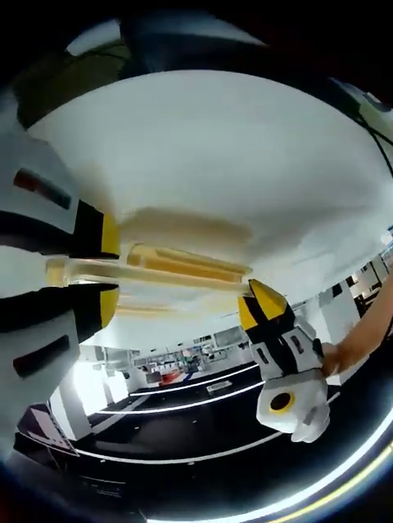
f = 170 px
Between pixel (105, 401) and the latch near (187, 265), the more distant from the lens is pixel (105, 401).
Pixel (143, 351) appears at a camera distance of two hundred thirty-four centimetres.
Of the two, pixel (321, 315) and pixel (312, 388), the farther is pixel (321, 315).
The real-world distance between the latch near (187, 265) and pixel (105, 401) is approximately six hundred thirteen centimetres.
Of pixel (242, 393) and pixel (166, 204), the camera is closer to pixel (166, 204).
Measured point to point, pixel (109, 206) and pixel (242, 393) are five hundred fifty-one centimetres apart.
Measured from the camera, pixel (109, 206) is nine centimetres away.
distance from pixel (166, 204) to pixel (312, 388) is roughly twenty-one centimetres
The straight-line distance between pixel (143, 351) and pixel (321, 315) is three hundred ten centimetres.
